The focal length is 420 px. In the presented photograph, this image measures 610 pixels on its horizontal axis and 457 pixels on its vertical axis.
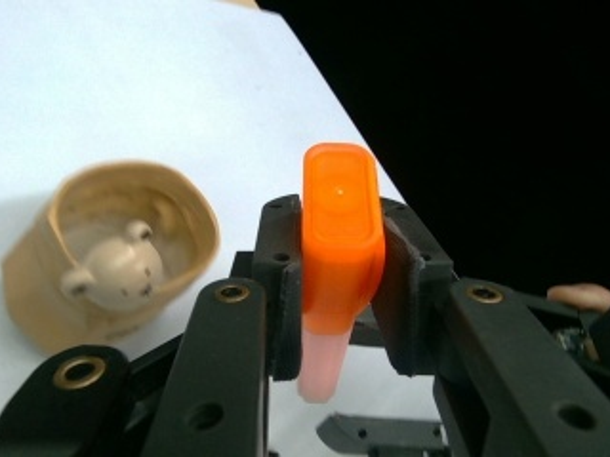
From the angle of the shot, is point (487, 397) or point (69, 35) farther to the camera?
point (69, 35)

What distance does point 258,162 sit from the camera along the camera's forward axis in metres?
0.37

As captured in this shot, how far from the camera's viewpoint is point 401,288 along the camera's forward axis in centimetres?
8.6

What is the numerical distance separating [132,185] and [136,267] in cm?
7.7

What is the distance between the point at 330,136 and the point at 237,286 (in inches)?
16.34

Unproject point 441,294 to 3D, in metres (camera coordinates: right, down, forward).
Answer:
(0.027, 0.013, 0.081)

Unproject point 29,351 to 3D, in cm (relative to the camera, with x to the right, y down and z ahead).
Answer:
(-13.5, 6.0, 20.1)

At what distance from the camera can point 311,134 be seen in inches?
17.75

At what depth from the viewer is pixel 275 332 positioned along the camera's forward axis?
0.08 m

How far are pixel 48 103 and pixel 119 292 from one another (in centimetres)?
19.4

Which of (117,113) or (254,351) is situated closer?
(254,351)

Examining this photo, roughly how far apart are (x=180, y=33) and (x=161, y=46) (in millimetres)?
36

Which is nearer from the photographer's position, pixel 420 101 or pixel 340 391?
pixel 340 391

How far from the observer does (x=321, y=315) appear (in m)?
0.10

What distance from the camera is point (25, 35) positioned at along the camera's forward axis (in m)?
0.28

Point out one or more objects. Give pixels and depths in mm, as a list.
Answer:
- tan round cup (187, 216): 217 mm

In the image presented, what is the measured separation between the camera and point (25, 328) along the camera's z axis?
189 millimetres

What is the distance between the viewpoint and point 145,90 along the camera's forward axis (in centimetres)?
32.9
